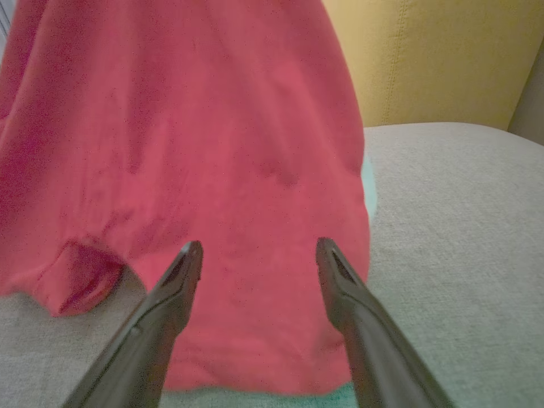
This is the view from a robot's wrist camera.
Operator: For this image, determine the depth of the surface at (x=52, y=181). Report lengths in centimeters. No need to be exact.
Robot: 16 centimeters.
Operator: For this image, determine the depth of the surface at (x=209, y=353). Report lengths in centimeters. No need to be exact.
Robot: 13 centimeters.
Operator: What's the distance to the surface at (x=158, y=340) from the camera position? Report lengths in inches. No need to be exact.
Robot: 3 inches.
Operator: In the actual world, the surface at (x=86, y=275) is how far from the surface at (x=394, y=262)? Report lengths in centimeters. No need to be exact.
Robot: 20 centimeters.
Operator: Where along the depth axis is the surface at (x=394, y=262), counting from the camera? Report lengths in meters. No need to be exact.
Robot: 0.20 meters.
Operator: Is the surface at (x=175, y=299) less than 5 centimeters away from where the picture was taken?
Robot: No.
